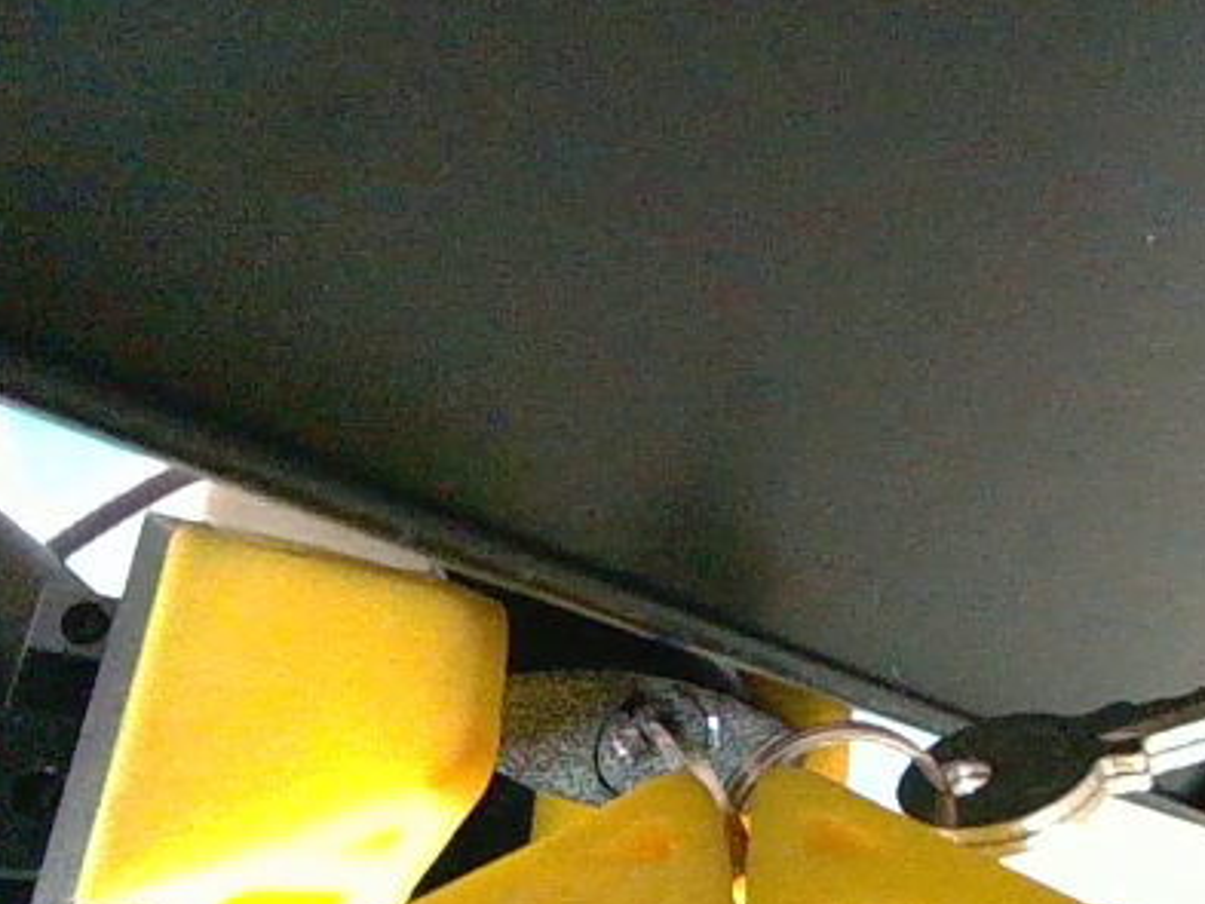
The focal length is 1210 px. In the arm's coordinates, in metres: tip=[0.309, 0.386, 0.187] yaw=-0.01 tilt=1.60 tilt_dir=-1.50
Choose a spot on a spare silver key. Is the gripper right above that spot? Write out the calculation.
Spare silver key: at (1129, 749)
Where the gripper would land: (737, 841)
Offset right in the picture: about 0.010 m
Offset up in the picture: about -0.007 m (measured in the arm's xy plane; from this camera angle, the point appears above the landing spot)
Picture right, in the arm's axes = (cos(yaw), sin(yaw)) = (cos(-0.01), sin(-0.01)) = (1.000, -0.010)
Picture up, in the arm's axes = (-sin(yaw), cos(yaw)) = (0.010, 1.000)
Move = offset right * picture right + offset up * picture up = 0.010 * (1.000, -0.010) + (-0.007) * (0.010, 1.000) = (0.010, -0.007) m
New position = tip + move = (0.309, 0.386) + (0.010, -0.007) = (0.319, 0.379) m
Length of the move = sqrt(0.010^2 + (-0.007)^2) = 0.012 m
Lined up (within 0.02 m)? 0.012 < 0.02, so yes
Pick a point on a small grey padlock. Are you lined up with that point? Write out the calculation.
Small grey padlock: at (565, 727)
Where the gripper would land: (737, 841)
Offset right in the picture: about -0.002 m
Offset up in the picture: about -0.016 m (measured in the arm's xy plane; from this camera angle, the point appears above the landing spot)
Picture right, in the arm's axes = (cos(yaw), sin(yaw)) = (cos(-0.01), sin(-0.01)) = (1.000, -0.010)
Picture up, in the arm's axes = (-sin(yaw), cos(yaw)) = (0.010, 1.000)
Move = offset right * picture right + offset up * picture up = -0.002 * (1.000, -0.010) + (-0.016) * (0.010, 1.000) = (-0.002, -0.016) m
New position = tip + move = (0.309, 0.386) + (-0.002, -0.016) = (0.307, 0.370) m
Length of the move = sqrt((-0.002)^2 + (-0.016)^2) = 0.016 m
Lined up (within 0.02 m)? 0.016 < 0.02, so yes
